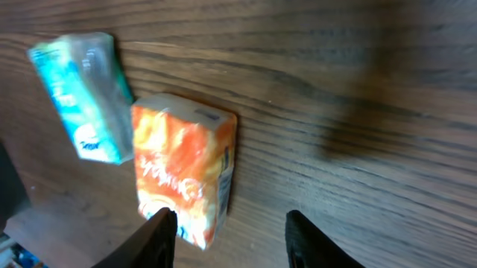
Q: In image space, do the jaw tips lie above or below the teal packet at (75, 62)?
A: below
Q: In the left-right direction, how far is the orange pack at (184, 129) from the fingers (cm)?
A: left 2.3
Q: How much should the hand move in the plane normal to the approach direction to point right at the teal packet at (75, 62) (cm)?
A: left 8.2, then up 5.3
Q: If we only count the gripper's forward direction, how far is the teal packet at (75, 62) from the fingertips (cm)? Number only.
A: 5.4
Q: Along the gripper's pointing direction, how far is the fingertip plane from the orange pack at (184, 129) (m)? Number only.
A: 0.028
